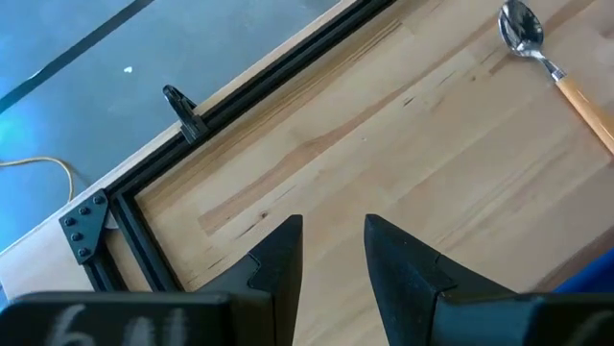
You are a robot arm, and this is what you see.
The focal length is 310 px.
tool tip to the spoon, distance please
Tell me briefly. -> About 14.0 inches straight-line.
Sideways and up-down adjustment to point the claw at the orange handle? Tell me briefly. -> Translate 11.0 inches to the right and 0.1 inches up.
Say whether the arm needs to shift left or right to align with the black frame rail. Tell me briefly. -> For the black frame rail, it's left.
